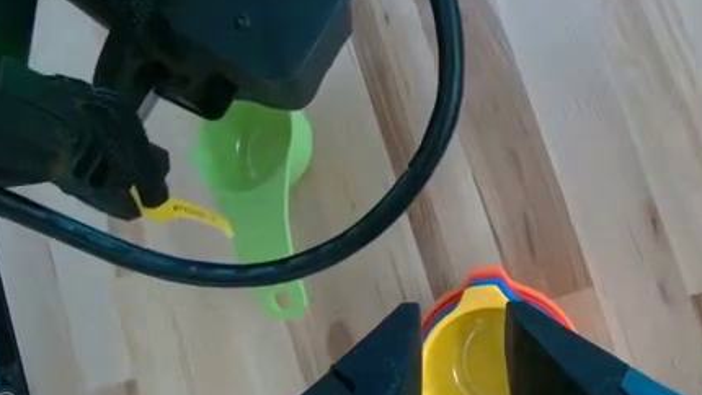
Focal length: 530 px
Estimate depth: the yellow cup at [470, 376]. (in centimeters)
About 24.8 cm from the camera.

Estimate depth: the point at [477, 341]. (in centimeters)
About 24.7 cm from the camera.

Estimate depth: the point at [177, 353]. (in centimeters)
About 36.7 cm from the camera.

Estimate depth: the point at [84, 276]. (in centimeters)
About 40.0 cm from the camera.

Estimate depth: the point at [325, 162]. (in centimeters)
About 33.8 cm from the camera.

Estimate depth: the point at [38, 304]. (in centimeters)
About 41.5 cm from the camera.

